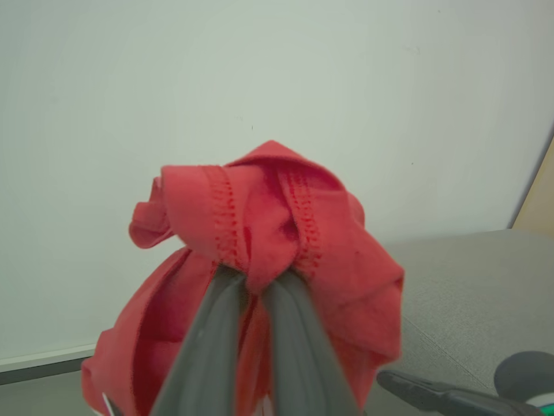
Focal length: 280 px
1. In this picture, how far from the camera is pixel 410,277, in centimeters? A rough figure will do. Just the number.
61
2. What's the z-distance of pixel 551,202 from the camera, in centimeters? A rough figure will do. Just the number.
112
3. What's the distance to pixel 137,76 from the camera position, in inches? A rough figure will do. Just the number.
18
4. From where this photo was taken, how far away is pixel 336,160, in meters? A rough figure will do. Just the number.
0.73
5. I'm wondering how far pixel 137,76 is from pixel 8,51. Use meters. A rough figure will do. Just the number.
0.18
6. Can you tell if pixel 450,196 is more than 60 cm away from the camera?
yes
